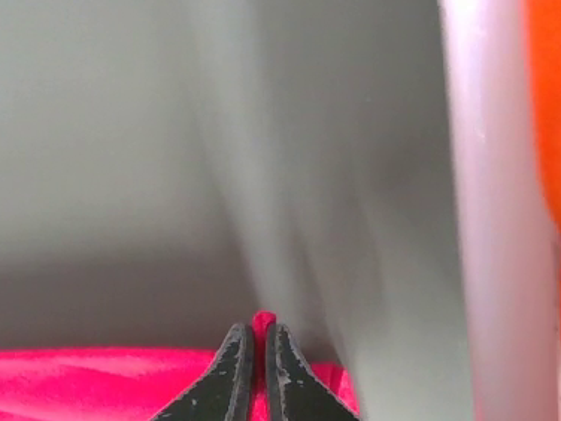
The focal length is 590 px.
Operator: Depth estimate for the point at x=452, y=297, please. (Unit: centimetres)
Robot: 19.5 cm
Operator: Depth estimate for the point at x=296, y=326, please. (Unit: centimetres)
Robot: 19.6 cm
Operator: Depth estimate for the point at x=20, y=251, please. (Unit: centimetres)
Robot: 18.7 cm
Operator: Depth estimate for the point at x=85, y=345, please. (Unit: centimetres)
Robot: 19.4 cm
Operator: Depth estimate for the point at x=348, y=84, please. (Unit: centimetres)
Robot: 18.0 cm
